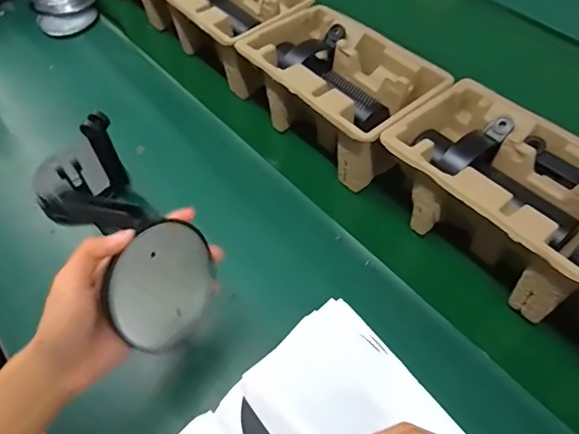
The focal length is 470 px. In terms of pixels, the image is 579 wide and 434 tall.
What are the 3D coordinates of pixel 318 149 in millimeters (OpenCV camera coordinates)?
(38, -88, 613)

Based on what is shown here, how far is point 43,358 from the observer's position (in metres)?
0.314

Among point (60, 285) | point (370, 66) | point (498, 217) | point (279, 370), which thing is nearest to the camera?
point (60, 285)

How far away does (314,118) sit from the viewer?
23.82 inches

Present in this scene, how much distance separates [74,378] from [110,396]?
18.7 centimetres

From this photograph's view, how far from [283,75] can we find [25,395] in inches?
15.35

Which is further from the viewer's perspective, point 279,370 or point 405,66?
point 405,66

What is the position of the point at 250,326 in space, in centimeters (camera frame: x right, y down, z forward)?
(-4.4, 12.3, 53.3)

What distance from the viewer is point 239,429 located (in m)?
0.347

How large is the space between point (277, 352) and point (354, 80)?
0.348 metres

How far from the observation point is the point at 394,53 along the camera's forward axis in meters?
0.558

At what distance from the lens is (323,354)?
373 mm

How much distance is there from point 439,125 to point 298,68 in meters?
0.175

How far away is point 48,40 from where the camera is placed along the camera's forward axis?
0.766 m

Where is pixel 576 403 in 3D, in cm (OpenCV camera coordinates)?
(28.8, 18.7, 48.1)

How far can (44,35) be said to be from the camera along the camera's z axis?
30.68 inches

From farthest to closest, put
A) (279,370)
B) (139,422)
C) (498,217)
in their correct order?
(139,422)
(498,217)
(279,370)

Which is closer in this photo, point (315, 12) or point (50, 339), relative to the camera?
point (50, 339)

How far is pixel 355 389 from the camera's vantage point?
35.6 cm

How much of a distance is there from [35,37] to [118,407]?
61.2 cm

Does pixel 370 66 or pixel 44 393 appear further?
pixel 370 66

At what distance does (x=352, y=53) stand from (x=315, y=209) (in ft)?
0.640

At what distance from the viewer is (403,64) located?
0.552 meters
